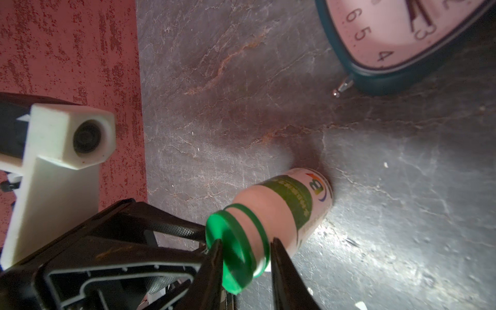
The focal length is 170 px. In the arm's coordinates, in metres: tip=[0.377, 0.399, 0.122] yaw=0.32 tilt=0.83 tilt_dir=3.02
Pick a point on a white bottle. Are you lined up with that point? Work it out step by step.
White bottle: pixel (281, 208)
Where the gripper would land if lowered straight down: (243, 250)
Gap right in the picture ≈ 0.005 m
Gap up in the picture ≈ 0.014 m
Picture right, in the arm's axes = (cos(yaw), sin(yaw)) = (cos(0.32), sin(0.32)) = (0.949, 0.315)
Picture up, in the arm's axes = (-sin(yaw), cos(yaw)) = (-0.315, 0.949)
Move = gap right · picture right + gap up · picture up = 0.005 · (0.949, 0.315) + 0.014 · (-0.315, 0.949) = (0.000, 0.015) m
Target = tip + move = (0.377, 0.399) + (0.000, 0.015) = (0.377, 0.414) m
Distance to move = √(0.000² + 0.015²) = 0.015 m
Lined up (within 0.02 m)? 0.015 < 0.02, so yes
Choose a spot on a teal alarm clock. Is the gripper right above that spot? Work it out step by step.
Teal alarm clock: pixel (393, 39)
Where the gripper would land if lowered straight down: (243, 250)
Gap right in the picture ≈ 0.049 m
Gap up in the picture ≈ 0.103 m
Picture right, in the arm's axes = (cos(yaw), sin(yaw)) = (cos(0.32), sin(0.32)) = (0.949, 0.315)
Picture up, in the arm's axes = (-sin(yaw), cos(yaw)) = (-0.315, 0.949)
Move = gap right · picture right + gap up · picture up = 0.049 · (0.949, 0.315) + 0.103 · (-0.315, 0.949) = (0.014, 0.113) m
Target = tip + move = (0.377, 0.399) + (0.014, 0.113) = (0.391, 0.512) m
Distance to move = √(0.014² + 0.113²) = 0.114 m
Lined up (within 0.02 m)? 0.114 ≥ 0.02, so no
